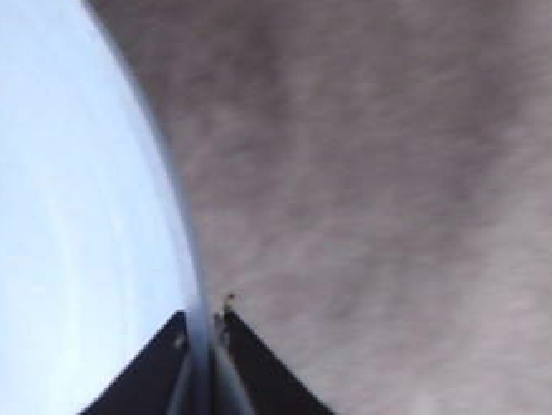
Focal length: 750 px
When you look at this photo, can you tell me which of the two, pixel (375,249) or pixel (251,404), is positioned farther away from the camera that took it? Answer in JSON.
=> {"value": "pixel (375,249)"}
Can you tell me which is farther away, pixel (123,389) or pixel (516,135)? Answer in JSON.
=> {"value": "pixel (516,135)"}
Could you estimate how far pixel (50,77) is from the camera? Use centimetres. Answer in JSON.
=> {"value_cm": 15}
